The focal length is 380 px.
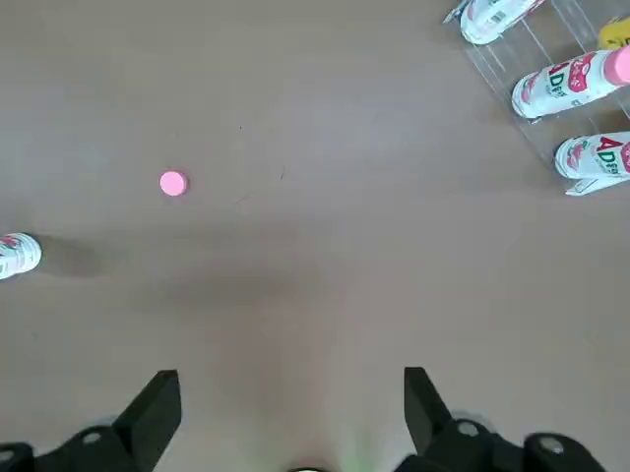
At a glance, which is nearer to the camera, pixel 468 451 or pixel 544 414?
pixel 468 451

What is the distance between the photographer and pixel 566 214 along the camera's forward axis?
62.7cm

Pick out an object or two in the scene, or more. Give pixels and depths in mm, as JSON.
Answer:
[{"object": "pink cap", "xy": [172, 182], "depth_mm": 609}, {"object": "bottle", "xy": [19, 254], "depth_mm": 588}]

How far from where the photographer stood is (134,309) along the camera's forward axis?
25.93 inches

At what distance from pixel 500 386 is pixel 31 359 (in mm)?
842

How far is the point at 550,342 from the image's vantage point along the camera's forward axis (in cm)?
66.7

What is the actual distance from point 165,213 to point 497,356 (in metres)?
0.624

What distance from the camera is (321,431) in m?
0.699

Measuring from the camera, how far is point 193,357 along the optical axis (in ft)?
2.212

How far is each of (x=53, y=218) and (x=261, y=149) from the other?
36.8 cm

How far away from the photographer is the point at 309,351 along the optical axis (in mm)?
672

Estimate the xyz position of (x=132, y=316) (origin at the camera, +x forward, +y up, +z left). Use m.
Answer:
(0.661, -0.137, 0.321)

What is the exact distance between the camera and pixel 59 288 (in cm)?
65.2

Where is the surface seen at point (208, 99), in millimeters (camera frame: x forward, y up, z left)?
(597, 217, 170)

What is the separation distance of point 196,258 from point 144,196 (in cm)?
13.2

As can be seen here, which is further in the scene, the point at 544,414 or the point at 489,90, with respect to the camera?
the point at 544,414

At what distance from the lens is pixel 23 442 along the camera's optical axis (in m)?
0.705

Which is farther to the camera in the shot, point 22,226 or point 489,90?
point 22,226
